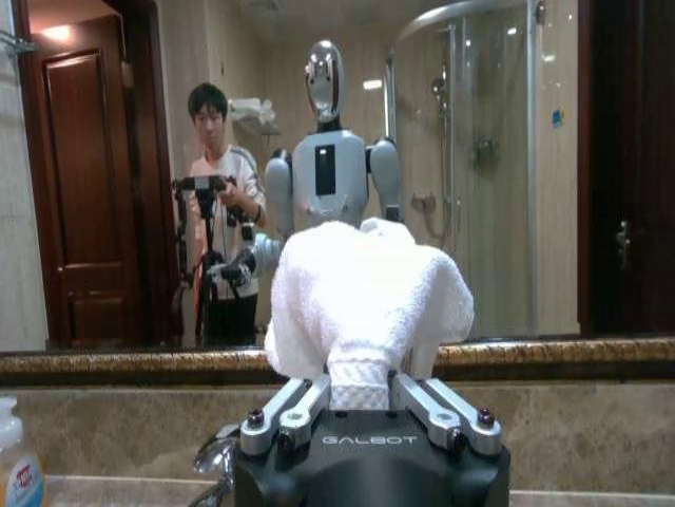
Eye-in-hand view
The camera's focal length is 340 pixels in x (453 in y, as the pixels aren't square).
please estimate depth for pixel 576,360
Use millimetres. 496
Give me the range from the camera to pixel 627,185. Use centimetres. 146.2
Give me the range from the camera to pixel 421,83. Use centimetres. 290.9
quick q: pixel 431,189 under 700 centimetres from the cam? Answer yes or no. yes
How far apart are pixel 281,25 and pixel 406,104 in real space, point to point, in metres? 1.159
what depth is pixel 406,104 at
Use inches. 115.7
